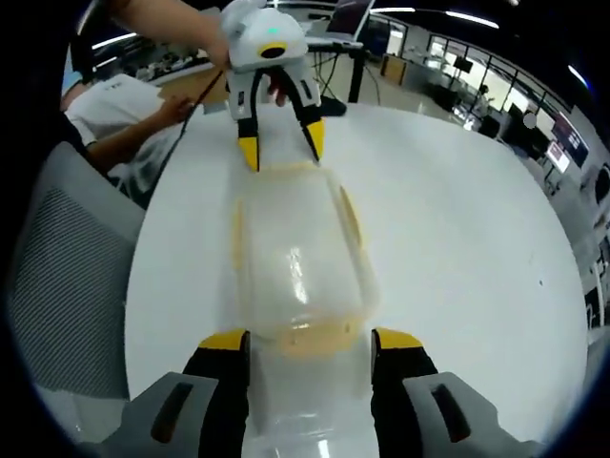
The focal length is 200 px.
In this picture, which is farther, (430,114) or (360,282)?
(430,114)

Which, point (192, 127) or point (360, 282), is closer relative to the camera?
point (360, 282)

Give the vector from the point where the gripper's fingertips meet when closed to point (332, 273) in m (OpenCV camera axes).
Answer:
(0.009, -0.022, 0.048)

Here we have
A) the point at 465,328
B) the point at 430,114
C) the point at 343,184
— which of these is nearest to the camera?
the point at 465,328

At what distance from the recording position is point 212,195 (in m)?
0.216

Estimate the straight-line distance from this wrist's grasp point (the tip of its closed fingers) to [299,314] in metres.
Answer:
0.034

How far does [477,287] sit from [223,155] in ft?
1.246

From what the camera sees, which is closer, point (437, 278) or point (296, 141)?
point (437, 278)

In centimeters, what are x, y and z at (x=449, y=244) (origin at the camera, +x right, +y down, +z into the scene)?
(16.8, 1.1, 19.9)

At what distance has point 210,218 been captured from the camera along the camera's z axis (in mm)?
198

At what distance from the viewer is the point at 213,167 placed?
24.4 centimetres

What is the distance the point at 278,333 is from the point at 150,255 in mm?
161

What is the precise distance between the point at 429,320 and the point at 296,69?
0.299 m

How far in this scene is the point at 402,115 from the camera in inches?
15.62

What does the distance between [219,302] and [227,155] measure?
0.680 feet

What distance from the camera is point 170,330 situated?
0.438ft

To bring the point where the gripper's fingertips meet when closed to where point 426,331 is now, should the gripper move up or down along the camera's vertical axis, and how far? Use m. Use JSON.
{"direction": "down", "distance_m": 0.032}

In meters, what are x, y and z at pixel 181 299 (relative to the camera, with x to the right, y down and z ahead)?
(-0.116, 0.057, 0.151)

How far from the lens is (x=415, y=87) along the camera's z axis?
307.5 cm

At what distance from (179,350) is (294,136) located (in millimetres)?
314

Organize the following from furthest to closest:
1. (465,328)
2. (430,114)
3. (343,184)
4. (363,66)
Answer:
1. (430,114)
2. (363,66)
3. (343,184)
4. (465,328)

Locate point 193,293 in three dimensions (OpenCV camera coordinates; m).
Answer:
(-0.104, 0.052, 0.155)

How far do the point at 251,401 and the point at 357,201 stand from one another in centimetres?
22.3

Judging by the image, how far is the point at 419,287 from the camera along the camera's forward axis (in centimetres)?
17.0

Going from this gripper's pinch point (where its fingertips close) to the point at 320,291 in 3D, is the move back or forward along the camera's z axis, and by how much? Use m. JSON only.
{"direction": "forward", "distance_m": 0.038}

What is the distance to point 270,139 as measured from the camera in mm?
282

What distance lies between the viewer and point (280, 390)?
0.120 metres
